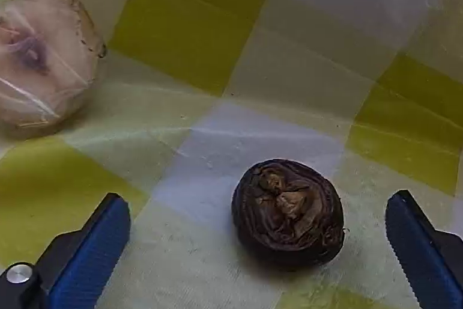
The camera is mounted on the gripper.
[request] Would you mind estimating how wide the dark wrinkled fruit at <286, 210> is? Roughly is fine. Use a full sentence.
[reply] Measured across, the dark wrinkled fruit at <286, 210> comes to 4cm.
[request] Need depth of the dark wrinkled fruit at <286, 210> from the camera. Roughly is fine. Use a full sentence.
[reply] In camera coordinates, the dark wrinkled fruit at <286, 210> has a depth of 11cm.
